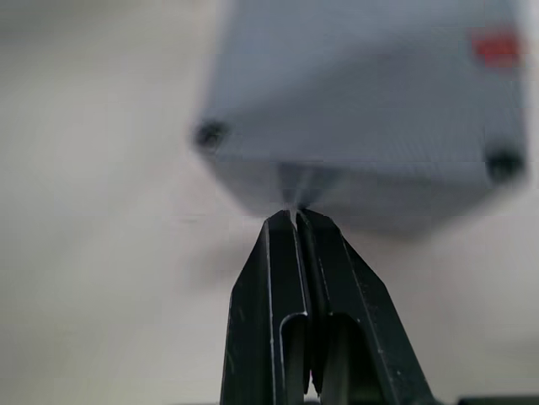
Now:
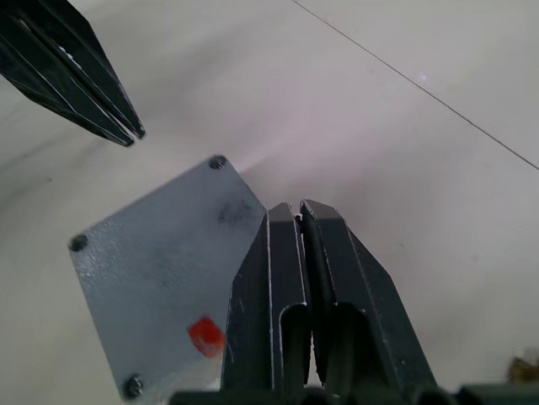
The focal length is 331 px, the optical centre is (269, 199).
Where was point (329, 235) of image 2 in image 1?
on the gripper
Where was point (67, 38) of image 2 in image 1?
moved
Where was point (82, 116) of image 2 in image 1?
moved
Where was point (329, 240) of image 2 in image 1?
on the gripper
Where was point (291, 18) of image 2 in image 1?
out of view
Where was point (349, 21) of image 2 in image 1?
out of view
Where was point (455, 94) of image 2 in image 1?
out of view
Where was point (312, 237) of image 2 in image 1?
on the gripper
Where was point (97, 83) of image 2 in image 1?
moved
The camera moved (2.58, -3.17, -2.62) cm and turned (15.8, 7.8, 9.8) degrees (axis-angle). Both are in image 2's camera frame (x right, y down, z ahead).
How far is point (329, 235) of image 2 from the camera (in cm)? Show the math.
Match in image 1: it moves with the camera, so can't triangulate
Depth by eye: about 7.3 cm
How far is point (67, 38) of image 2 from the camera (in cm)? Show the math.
Match in image 1: it moved, so can't triangulate
Depth by eye: about 11.6 cm
